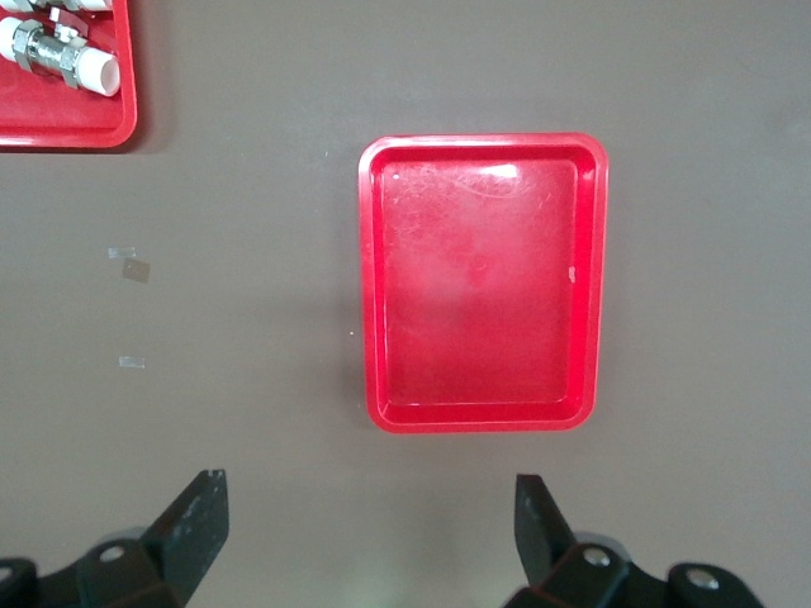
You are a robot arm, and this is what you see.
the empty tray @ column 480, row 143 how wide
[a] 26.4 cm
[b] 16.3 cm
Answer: [a]
